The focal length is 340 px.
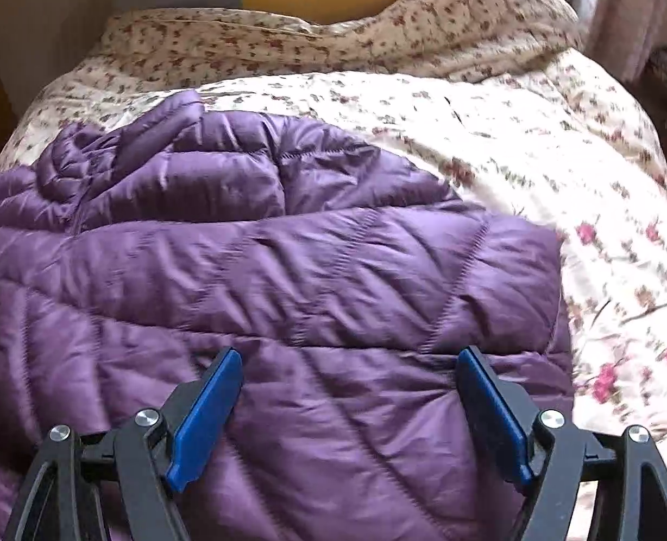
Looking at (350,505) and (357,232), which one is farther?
(357,232)

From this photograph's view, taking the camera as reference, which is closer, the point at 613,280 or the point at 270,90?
the point at 613,280

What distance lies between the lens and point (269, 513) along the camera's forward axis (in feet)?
0.286

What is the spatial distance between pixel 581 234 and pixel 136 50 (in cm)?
88.7

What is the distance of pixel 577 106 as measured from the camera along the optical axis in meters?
0.484

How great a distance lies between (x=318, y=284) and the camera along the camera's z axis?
0.135 meters

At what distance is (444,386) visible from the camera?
0.111m

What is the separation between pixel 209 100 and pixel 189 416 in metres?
0.424

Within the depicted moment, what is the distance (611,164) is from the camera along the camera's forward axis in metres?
0.260

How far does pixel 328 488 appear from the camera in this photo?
0.091 metres

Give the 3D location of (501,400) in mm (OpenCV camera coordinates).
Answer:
(47, 37, 81)

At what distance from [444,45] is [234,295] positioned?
2.517 ft

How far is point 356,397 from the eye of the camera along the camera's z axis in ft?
0.360

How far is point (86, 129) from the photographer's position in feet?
0.764

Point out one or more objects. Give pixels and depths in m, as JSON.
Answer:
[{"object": "jacket", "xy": [260, 282], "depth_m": 0.138}]

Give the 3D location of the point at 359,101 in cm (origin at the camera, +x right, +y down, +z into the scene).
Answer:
(3.3, -21.8, 39.3)

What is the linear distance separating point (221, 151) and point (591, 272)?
26.5 centimetres

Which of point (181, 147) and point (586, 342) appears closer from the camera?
point (586, 342)
